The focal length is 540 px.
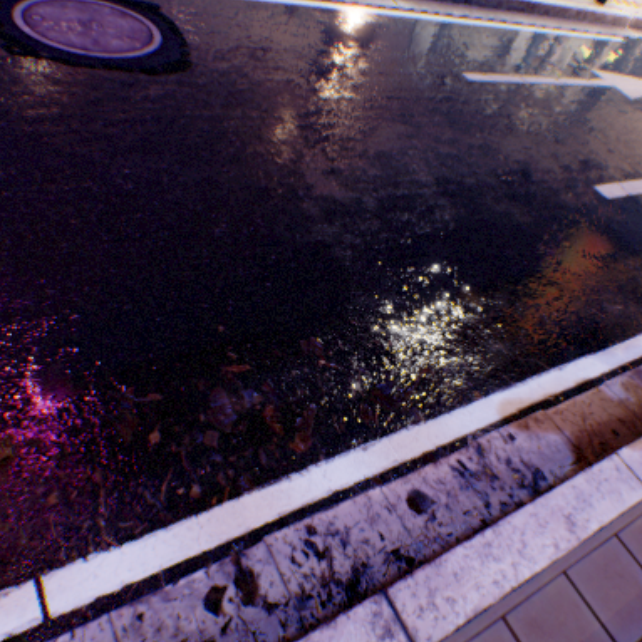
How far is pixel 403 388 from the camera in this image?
8.81 ft

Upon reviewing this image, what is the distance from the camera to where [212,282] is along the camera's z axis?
290 cm

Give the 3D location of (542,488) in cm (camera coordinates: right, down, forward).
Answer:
(105, 80, 242)

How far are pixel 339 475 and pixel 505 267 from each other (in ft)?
6.79

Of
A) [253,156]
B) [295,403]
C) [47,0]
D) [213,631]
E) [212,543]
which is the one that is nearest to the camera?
[213,631]

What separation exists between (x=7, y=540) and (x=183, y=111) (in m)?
3.08

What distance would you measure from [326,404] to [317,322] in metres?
0.52

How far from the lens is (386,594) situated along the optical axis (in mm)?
1772

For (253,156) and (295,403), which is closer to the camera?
(295,403)

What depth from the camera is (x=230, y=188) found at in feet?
11.5

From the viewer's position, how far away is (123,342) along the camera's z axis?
252 centimetres

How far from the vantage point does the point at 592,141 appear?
558 cm

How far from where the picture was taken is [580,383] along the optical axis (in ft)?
9.84

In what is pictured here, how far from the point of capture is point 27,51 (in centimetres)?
405

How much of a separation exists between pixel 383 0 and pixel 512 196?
410cm

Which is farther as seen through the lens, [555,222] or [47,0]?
[47,0]

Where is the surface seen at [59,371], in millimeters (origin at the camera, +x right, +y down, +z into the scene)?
(-1081, 218, 2352)

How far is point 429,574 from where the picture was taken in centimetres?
185

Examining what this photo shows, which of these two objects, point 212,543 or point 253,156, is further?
point 253,156

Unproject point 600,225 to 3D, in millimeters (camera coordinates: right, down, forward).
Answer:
(2372, -800, 4358)

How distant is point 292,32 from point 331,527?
503 centimetres

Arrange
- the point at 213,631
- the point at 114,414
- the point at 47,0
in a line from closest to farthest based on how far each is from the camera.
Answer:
the point at 213,631
the point at 114,414
the point at 47,0

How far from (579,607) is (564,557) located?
7.2 inches
